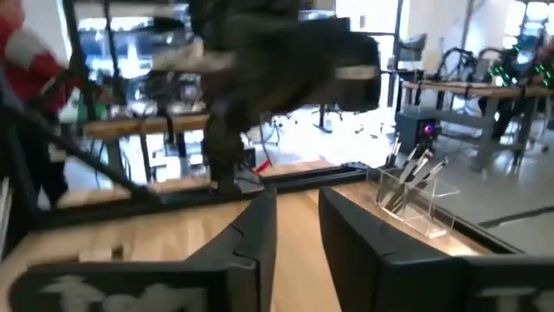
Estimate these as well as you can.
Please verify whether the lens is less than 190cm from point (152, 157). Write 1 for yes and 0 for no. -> 0
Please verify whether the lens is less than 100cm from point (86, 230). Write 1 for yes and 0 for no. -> 1
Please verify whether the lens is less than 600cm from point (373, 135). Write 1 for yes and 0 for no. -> 1
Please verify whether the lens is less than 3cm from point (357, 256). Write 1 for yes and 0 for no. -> 0
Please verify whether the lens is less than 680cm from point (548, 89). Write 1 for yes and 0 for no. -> 1
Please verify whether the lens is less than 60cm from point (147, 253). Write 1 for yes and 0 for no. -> 1
